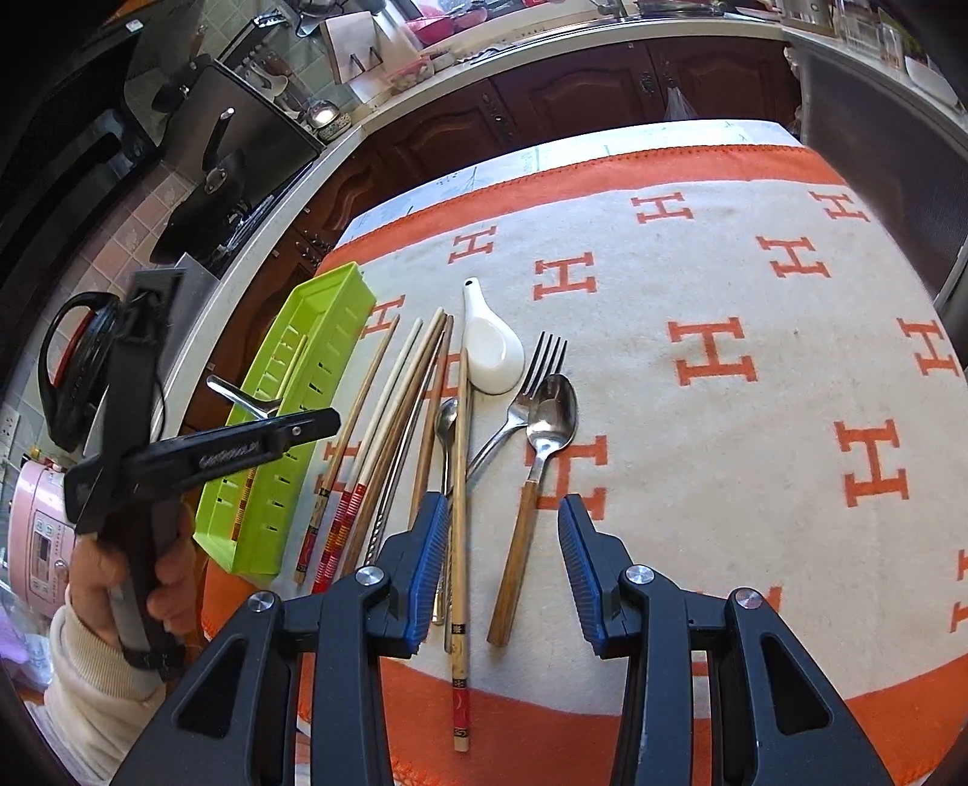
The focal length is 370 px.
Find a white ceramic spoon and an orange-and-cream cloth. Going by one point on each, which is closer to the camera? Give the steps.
White ceramic spoon: at (495, 353), depth ≈ 23.1 cm
Orange-and-cream cloth: at (764, 372), depth ≈ 16.5 cm
Comparison: 16.5 < 23.1
Answer: orange-and-cream cloth
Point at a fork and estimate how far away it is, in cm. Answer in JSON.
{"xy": [519, 405], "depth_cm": 22.1}
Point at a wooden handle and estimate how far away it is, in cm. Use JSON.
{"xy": [506, 604], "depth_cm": 16.6}
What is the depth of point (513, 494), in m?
0.199
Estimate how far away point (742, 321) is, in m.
0.183
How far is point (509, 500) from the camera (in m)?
0.198
